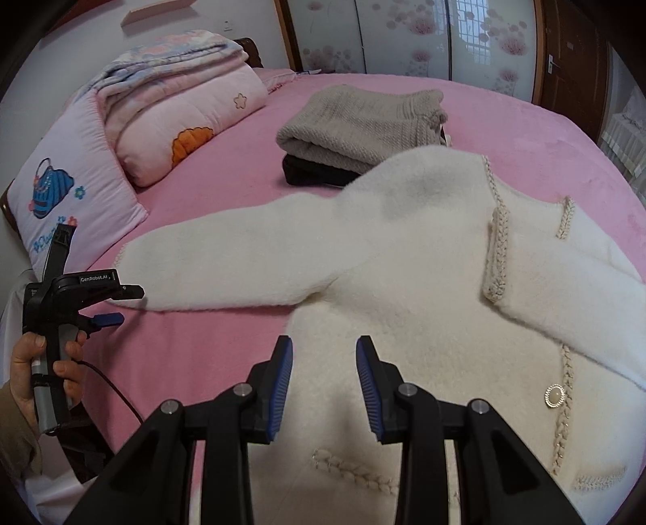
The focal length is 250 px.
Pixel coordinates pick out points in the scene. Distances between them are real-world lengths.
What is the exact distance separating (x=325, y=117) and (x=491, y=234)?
308 millimetres

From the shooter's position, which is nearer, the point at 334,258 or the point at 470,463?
the point at 470,463

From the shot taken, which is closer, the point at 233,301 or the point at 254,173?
the point at 233,301

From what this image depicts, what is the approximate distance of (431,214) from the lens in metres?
0.26

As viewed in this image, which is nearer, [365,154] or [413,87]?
[365,154]

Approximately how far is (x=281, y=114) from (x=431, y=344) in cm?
81.2

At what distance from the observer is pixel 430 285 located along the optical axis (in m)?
0.22

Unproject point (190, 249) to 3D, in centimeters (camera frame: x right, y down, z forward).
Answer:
(-19.8, -4.1, 32.8)

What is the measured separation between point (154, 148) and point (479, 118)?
3.068 feet

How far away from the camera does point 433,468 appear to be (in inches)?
1.77

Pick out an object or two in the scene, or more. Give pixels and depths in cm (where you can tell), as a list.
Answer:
- pillow (68, 194)
- dark garment (315, 172): 35.4 cm
- fluffy white cardigan (403, 291): 22.3 cm
- folded beige knit (363, 120): 35.0 cm
- pink bed (226, 177): 44.9 cm

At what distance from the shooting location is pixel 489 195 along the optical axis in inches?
10.69

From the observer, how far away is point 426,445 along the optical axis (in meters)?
0.05

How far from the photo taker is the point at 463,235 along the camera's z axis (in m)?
0.24

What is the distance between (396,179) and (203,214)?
319mm

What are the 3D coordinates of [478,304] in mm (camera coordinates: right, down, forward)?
(148, 26, 203)

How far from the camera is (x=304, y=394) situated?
192mm

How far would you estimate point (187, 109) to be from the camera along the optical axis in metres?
0.53
